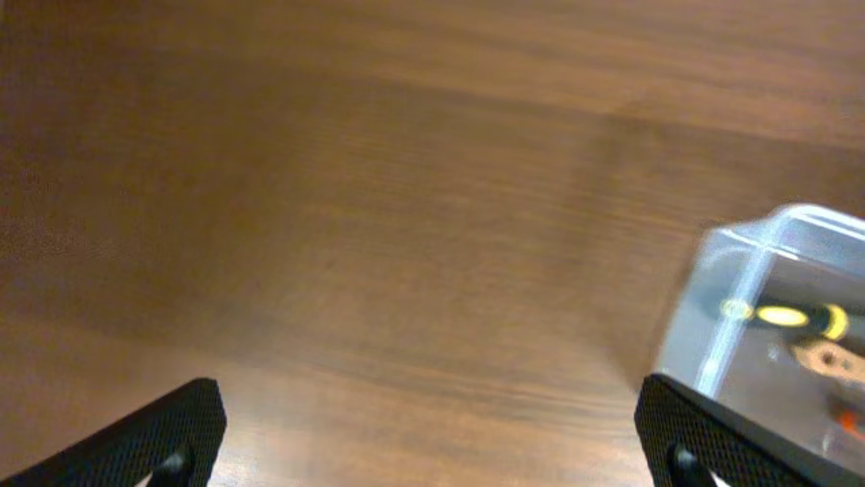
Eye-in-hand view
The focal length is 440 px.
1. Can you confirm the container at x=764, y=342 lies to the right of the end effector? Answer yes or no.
Yes.
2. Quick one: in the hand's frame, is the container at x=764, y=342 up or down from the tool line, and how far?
164 millimetres down.
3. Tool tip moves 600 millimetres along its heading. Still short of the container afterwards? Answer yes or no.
No.
